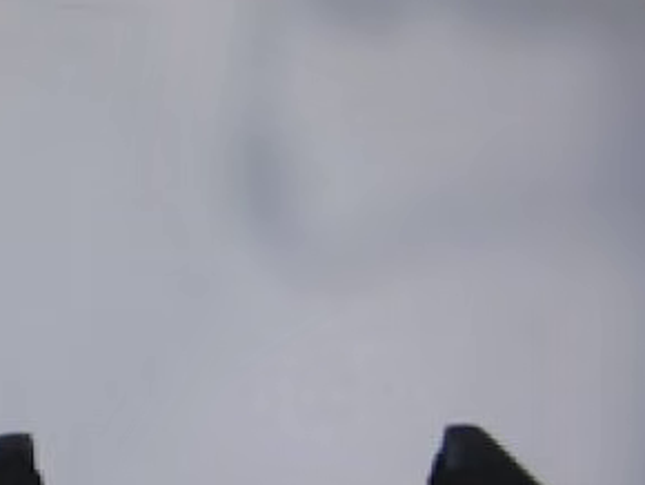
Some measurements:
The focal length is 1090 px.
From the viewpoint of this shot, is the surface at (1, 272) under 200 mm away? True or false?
false
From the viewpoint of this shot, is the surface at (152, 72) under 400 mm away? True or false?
true
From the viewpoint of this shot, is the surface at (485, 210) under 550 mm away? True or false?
true
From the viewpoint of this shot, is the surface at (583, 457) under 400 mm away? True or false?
true
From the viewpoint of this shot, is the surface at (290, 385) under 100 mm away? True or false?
false
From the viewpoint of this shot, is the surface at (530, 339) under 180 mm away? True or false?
false
